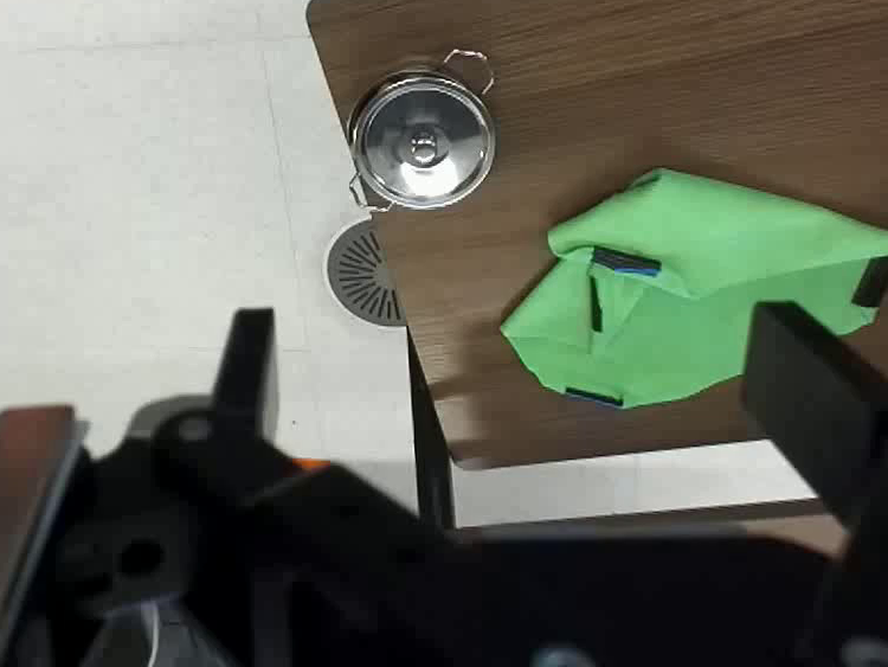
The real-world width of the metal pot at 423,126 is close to 10.2 cm.
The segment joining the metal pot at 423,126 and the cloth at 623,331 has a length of 24.6 cm.
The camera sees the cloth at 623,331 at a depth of 70.7 cm.
